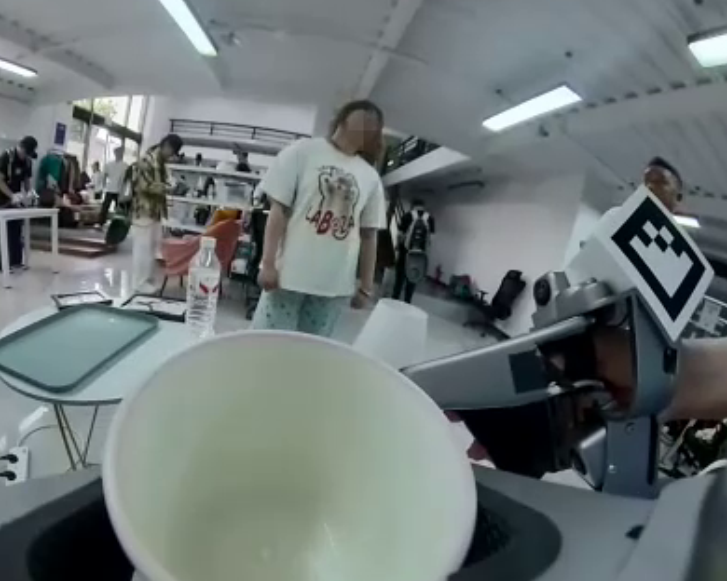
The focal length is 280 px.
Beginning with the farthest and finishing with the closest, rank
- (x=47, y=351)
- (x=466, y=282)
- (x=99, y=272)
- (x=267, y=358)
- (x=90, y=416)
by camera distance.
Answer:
(x=466, y=282) → (x=99, y=272) → (x=90, y=416) → (x=47, y=351) → (x=267, y=358)

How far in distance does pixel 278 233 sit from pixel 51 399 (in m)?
0.997

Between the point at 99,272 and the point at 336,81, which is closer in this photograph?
the point at 99,272

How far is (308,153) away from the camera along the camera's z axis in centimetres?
109.5

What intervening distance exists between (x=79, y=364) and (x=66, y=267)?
11.713 ft

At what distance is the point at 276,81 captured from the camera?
126.34 inches

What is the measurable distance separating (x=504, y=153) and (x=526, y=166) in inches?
18.01

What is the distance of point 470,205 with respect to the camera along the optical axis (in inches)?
223.10

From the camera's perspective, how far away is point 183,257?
7.054 feet

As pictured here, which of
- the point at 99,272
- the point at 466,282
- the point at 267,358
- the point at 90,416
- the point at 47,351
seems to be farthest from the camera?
the point at 466,282

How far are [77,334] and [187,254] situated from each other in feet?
6.673

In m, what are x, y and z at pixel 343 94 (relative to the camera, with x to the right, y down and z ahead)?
(-0.130, -2.612, 3.465)

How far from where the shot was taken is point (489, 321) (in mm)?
4887

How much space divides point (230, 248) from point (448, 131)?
3.462 m

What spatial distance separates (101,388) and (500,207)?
5723 mm

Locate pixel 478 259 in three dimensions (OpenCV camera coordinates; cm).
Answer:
(216.0, -59.3, 543.8)

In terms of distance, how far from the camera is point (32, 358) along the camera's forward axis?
257 mm

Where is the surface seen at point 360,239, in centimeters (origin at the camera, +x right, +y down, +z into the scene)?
(-0.9, -23.0, 129.0)

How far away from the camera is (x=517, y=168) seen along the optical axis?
4420mm

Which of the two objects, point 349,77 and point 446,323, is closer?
point 349,77

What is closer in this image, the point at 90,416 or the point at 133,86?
the point at 90,416

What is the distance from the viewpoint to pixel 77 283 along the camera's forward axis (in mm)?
1930

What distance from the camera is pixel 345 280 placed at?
1.246 m
